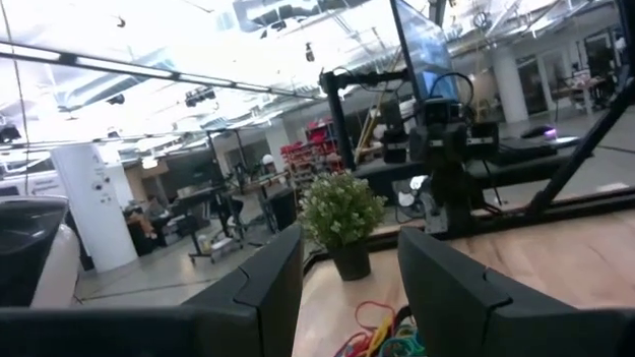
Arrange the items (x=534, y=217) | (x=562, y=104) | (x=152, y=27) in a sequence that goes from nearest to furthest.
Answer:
(x=534, y=217) < (x=152, y=27) < (x=562, y=104)

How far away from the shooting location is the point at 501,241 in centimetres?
47.3

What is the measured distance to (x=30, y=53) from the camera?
3148mm

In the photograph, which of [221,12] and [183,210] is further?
[183,210]

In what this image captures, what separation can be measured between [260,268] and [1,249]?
18.9 cm

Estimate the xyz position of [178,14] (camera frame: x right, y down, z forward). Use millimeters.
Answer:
(-1459, -1717, 3466)

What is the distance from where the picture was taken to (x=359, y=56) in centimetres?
452.7

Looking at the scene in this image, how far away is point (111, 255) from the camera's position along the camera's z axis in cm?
416.8

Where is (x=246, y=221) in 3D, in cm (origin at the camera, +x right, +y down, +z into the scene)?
(-86.2, 52.0, 401.2)

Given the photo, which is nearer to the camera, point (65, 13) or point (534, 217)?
point (534, 217)

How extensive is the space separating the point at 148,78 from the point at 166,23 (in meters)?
1.06

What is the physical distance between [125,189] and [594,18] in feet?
20.12

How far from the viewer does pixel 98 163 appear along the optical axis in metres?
4.14

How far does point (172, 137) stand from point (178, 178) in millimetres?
623

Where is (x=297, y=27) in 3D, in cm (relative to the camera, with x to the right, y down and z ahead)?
(-25.8, -192.8, 423.2)

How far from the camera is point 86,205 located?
4050 mm

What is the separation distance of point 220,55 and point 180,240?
8.339 ft

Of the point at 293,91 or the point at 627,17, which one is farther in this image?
the point at 293,91

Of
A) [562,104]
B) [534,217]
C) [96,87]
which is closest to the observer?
[534,217]

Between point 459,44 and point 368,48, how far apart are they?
46.07 inches

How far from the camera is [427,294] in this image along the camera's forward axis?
8.2 centimetres

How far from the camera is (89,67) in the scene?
3.59 m

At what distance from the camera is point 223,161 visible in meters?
4.48
